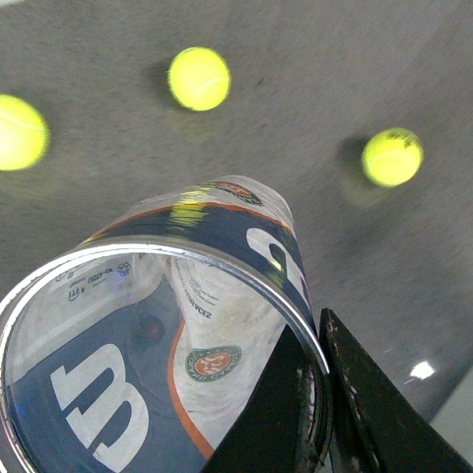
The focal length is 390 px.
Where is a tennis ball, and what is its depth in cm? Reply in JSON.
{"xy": [2, 132], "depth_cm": 33.7}
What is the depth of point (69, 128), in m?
0.412
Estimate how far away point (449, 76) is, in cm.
59.9
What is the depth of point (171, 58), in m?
0.468
